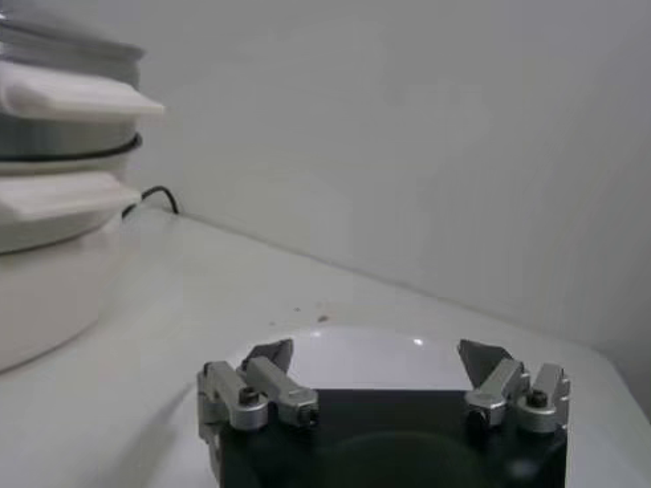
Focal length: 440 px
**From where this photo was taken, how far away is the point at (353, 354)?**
about 38.4 centimeters

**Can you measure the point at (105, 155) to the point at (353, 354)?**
about 24.8 centimeters

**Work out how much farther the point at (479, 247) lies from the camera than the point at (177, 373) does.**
about 18.7 centimeters

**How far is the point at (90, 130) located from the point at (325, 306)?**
about 29.0 centimeters

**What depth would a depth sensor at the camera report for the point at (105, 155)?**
about 30.5 centimeters

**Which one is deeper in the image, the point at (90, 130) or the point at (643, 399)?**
the point at (643, 399)

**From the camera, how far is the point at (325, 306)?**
about 49.1 centimeters

